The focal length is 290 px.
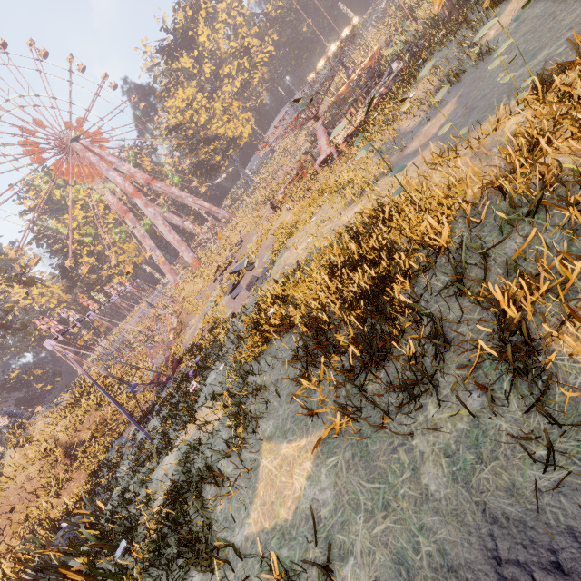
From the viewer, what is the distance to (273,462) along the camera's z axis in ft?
14.3

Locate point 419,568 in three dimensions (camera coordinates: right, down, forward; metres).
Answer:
(1.04, 2.24, 2.34)

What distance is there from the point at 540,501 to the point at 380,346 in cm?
197

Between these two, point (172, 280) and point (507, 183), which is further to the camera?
point (172, 280)

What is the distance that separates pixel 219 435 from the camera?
6.13 meters

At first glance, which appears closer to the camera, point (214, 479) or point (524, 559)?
point (524, 559)

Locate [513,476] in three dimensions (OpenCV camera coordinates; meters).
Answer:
(1.75, 1.45, 2.28)

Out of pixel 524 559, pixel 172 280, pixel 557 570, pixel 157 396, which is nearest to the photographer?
pixel 557 570

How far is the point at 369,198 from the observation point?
26.9 feet

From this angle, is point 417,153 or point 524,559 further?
point 417,153

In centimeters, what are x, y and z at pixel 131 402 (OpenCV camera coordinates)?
(-1149, 809, 2095)

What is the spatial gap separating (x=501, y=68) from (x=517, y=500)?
9270 mm

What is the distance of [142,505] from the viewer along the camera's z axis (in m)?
6.58

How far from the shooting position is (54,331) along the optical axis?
15.0 meters

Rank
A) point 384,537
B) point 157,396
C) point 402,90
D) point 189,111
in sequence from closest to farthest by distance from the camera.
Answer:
point 384,537 < point 402,90 < point 157,396 < point 189,111

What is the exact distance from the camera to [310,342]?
5684mm

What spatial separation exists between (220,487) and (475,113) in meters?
9.32

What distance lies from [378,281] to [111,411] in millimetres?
23968

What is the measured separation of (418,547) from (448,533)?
0.30 m

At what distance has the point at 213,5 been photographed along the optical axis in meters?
66.8

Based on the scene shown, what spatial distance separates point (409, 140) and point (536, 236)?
8109 mm

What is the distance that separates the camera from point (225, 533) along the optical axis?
13.7 feet

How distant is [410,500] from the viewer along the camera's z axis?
2.69m
